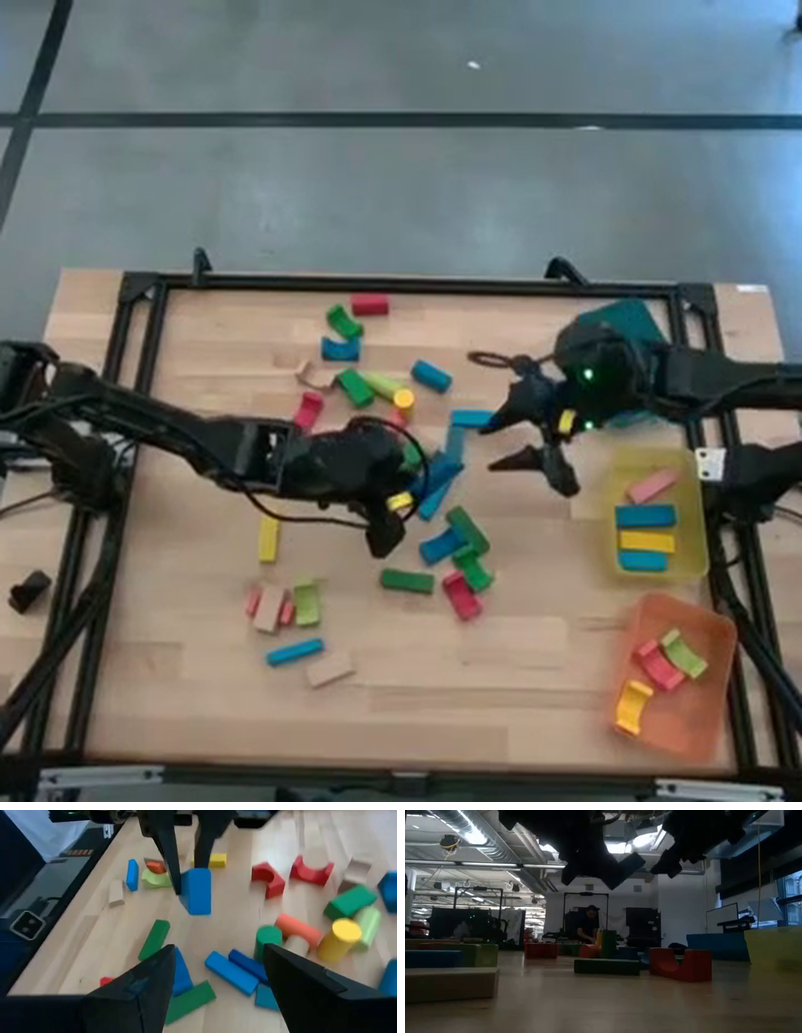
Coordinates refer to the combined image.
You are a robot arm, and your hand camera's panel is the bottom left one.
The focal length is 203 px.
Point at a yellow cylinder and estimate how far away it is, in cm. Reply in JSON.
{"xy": [338, 936], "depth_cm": 23.2}
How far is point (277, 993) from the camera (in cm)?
8.9
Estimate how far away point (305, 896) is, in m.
0.343
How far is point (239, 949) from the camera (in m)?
0.309
